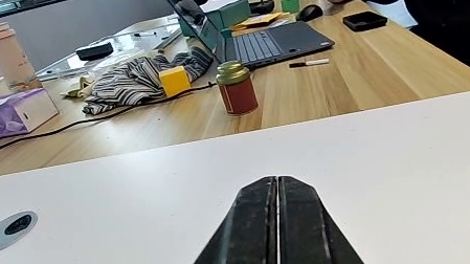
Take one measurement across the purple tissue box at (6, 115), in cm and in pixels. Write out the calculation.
True size ≈ 7.3 cm
Edge pixels: (3, 97), (11, 135)
Apparent size = sqrt((11 - 3)^2 + (135 - 97)^2) = 39 px
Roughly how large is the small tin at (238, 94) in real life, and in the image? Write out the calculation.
True size ≈ 8.1 cm
Edge pixels: (228, 62), (245, 113)
Apparent size = sqrt((245 - 228)^2 + (113 - 62)^2) = 54 px
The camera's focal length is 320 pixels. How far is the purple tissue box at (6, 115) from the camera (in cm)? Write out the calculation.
Depth = focal length * true size / apparent size = 320 * 7.3 / 39 = 59.9 cm
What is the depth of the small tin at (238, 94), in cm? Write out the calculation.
Depth = focal length * true size / apparent size = 320 * 8.1 / 54 = 48.0 cm
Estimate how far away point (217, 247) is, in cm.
6.7
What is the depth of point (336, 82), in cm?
52.5
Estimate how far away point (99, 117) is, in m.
0.608
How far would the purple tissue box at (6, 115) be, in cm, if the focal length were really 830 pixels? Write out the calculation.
Depth = focal length * true size / apparent size = 830 * 7.3 / 39 = 155.4 cm
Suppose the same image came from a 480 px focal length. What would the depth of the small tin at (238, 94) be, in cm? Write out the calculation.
Depth = focal length * true size / apparent size = 480 * 8.1 / 54 = 72.0 cm
